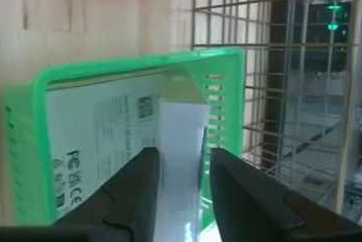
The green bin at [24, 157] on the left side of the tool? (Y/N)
Y
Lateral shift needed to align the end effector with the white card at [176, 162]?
Left 0.3 cm
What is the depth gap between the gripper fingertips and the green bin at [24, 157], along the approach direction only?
Approximately 2.5 cm
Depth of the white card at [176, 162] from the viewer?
Approximately 10.1 cm
